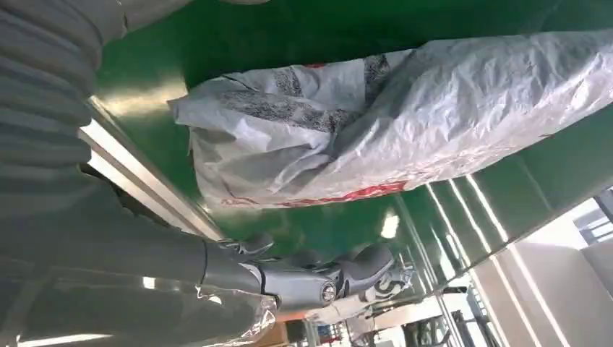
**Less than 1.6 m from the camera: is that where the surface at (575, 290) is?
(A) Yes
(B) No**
B

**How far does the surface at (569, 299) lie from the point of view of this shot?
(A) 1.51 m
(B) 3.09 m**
B

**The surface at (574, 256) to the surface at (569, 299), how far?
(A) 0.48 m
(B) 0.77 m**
A

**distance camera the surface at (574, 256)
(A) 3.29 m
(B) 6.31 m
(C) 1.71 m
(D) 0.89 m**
A

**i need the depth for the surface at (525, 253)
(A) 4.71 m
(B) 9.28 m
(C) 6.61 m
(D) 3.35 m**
D

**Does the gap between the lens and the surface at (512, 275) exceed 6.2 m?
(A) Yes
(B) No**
B

